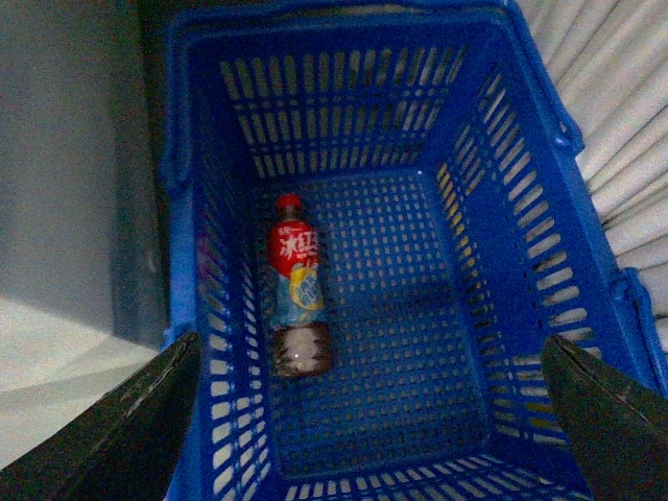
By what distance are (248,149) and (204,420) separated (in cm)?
33.6

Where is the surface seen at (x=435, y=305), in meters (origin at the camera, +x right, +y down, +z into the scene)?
(0.131, 0.064, 0.539)

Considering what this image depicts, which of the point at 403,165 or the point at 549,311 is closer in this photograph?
the point at 549,311

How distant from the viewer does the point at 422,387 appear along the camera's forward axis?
1.648ft

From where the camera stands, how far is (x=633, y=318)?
0.289m

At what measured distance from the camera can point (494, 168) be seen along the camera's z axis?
44.1 cm

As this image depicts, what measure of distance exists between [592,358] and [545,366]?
0.013 m

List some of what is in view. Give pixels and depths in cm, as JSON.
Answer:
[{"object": "blue basket", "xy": [501, 262], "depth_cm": 44.8}, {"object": "drink", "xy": [294, 288], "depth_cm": 48.0}]

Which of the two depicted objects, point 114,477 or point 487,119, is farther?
point 487,119

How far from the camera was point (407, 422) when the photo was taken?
1.602 ft

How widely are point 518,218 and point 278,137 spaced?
285mm

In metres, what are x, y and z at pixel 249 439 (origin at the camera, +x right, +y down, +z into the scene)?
(-0.085, 0.187, 0.419)

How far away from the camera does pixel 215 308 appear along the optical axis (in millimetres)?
341

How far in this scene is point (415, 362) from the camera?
512mm

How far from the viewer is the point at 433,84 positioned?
0.459m

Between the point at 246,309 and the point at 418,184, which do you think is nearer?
the point at 246,309

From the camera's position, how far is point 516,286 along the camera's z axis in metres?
0.426

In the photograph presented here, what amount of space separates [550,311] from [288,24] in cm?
34.8
